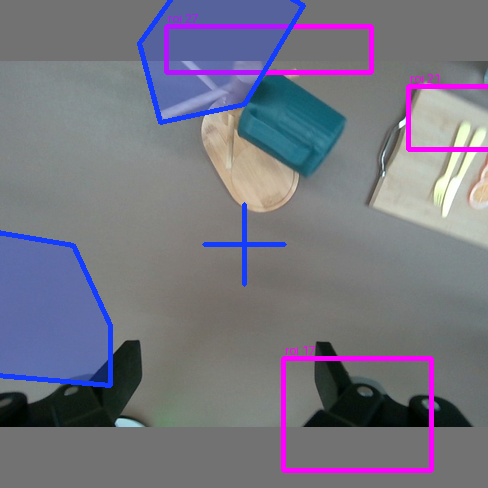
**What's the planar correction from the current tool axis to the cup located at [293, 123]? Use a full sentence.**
For the TCP to aim directly at the cup located at [293, 123], the required in-plane correction is 2.2 inches right and 6.8 inches up.

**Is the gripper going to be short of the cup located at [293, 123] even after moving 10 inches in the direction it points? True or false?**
False.

